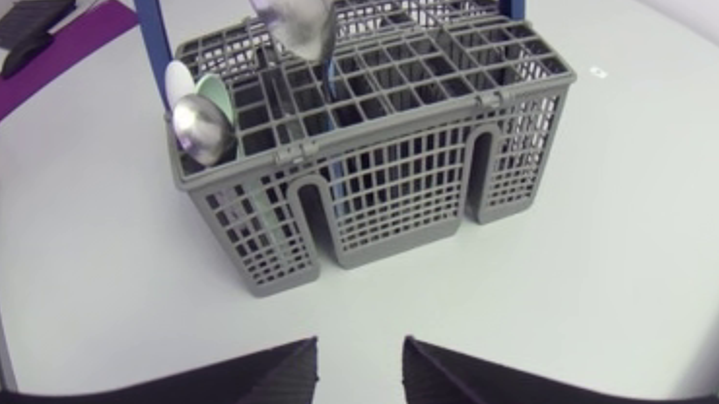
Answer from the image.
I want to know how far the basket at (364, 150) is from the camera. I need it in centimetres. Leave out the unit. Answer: 21.3
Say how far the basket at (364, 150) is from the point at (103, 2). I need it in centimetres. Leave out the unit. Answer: 83.6
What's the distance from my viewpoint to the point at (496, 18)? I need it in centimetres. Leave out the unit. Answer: 25.2
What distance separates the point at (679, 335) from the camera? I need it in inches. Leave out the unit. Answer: 9.1
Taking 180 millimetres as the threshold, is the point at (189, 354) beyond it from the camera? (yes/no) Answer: Yes
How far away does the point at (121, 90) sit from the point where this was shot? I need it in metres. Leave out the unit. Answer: 0.486
